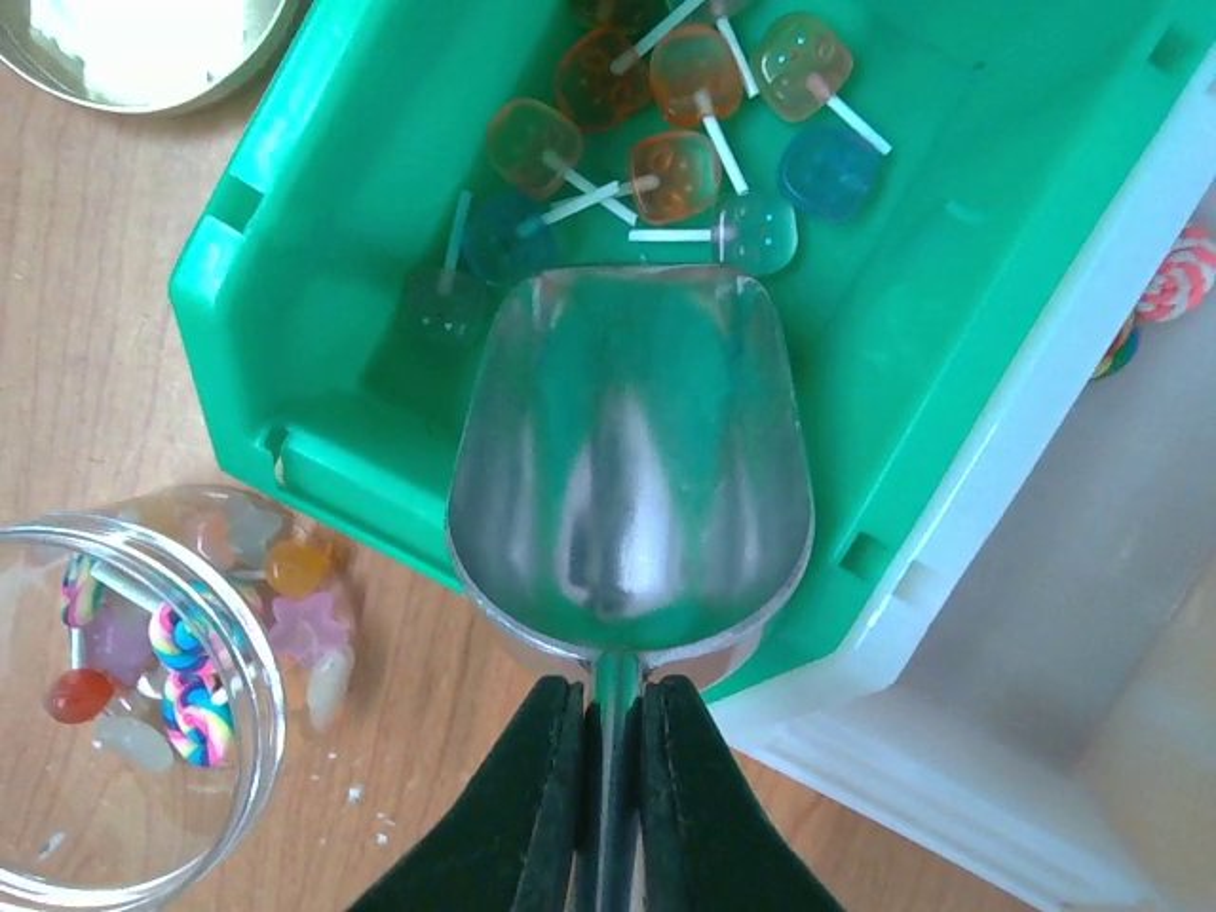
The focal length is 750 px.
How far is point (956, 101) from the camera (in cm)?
18.0
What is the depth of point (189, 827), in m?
0.208
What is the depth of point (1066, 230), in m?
0.115
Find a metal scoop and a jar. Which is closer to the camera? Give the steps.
Metal scoop: at (631, 513), depth ≈ 12.0 cm
Jar: at (166, 616), depth ≈ 17.7 cm
Comparison: 12.0 < 17.7
Closer: metal scoop
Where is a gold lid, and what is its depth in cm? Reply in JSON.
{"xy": [111, 56], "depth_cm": 18.0}
